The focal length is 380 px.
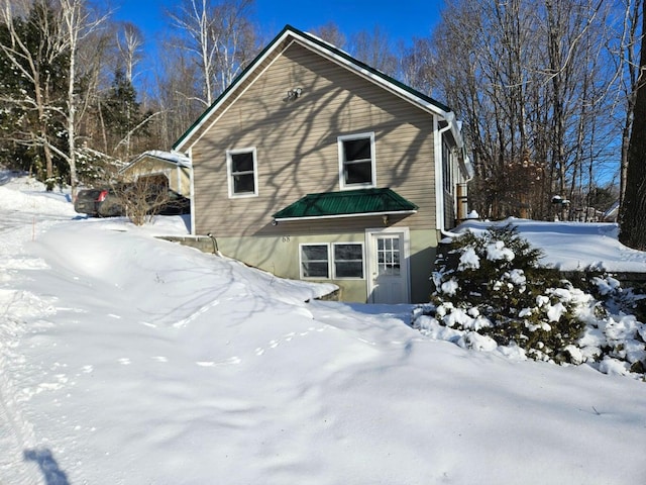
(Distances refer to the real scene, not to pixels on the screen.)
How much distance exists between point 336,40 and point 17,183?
26.4 meters

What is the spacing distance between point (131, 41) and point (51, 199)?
58.9 ft

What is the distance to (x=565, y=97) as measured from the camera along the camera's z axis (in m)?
21.8

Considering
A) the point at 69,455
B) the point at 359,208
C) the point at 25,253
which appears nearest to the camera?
the point at 69,455

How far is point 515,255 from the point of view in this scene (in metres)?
5.67

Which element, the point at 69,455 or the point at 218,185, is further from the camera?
the point at 218,185

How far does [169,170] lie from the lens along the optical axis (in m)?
21.9

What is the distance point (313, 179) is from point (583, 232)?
6.89m

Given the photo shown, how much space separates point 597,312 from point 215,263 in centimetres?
764

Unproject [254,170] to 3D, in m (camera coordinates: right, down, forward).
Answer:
(-2.07, -2.20, 11.60)

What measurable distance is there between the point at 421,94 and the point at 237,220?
6391 millimetres

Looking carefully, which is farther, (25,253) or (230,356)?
(25,253)

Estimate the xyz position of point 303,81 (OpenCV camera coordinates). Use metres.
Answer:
(-0.57, -4.63, 10.95)

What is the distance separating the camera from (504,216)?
17.2 m

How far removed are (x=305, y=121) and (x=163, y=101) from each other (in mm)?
32290

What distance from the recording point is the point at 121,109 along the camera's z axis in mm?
29406

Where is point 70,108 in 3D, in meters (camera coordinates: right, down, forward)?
(-13.90, -7.35, 20.95)

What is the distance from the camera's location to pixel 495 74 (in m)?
23.5

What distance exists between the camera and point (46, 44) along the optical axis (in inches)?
894

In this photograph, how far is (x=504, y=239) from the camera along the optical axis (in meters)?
6.07

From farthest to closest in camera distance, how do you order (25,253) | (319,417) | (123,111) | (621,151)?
(123,111)
(621,151)
(25,253)
(319,417)

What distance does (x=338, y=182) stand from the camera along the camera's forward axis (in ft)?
35.0

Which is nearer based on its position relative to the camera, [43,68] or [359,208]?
[359,208]
